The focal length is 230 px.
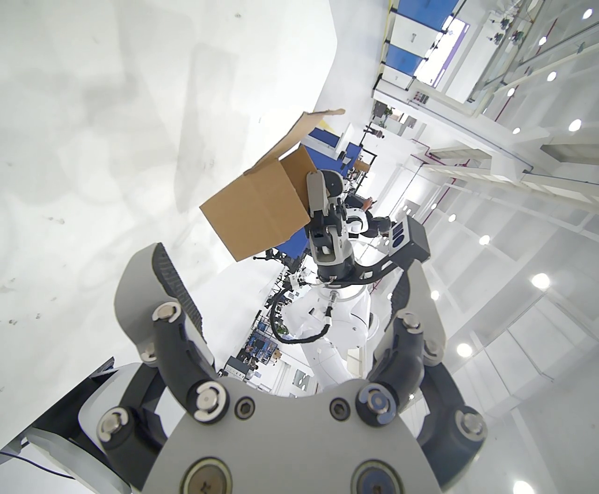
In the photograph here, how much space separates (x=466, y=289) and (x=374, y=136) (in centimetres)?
460.0

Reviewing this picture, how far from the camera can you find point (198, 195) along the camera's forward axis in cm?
32.4

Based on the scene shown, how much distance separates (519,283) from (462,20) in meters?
5.39

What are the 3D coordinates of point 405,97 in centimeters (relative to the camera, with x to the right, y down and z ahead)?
(257.3, -352.0, 486.7)

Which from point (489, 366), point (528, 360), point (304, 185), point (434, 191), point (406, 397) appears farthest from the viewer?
point (434, 191)

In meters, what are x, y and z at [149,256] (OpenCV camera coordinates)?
(-0.059, 0.001, 0.091)

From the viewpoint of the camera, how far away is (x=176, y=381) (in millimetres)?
62

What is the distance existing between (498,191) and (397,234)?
692.0cm

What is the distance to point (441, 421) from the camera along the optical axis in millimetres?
64

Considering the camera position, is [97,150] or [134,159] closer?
[97,150]

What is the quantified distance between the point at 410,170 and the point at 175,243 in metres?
7.33

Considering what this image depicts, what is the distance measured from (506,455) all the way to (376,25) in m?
6.90

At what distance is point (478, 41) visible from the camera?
13.599 feet

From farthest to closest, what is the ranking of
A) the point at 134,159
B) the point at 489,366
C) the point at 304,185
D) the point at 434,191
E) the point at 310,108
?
the point at 434,191
the point at 489,366
the point at 310,108
the point at 304,185
the point at 134,159

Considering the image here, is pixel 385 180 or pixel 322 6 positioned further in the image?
pixel 385 180

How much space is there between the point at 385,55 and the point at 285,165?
19.850 feet

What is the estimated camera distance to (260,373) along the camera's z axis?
5.99 m

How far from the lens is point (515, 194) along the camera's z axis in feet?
15.07

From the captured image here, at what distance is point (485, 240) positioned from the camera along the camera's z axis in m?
4.82

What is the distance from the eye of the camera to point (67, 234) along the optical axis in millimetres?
174

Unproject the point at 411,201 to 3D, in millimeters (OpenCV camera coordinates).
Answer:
(3548, -1526, 6560)

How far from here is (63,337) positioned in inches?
8.46

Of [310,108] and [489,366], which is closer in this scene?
[310,108]
